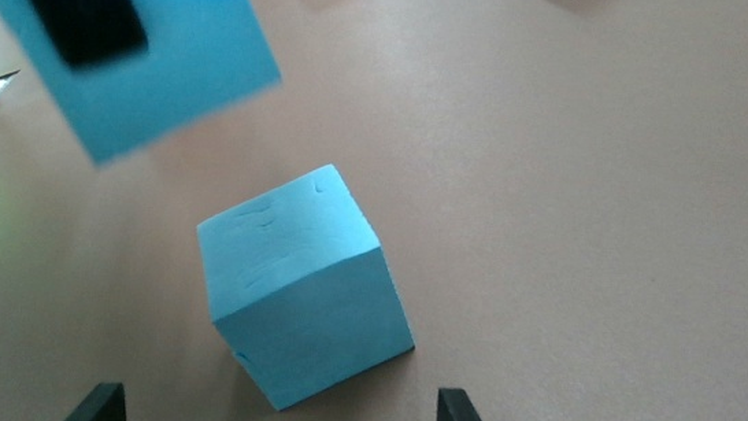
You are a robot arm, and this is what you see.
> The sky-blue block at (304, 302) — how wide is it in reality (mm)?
61
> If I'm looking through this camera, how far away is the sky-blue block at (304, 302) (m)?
0.18
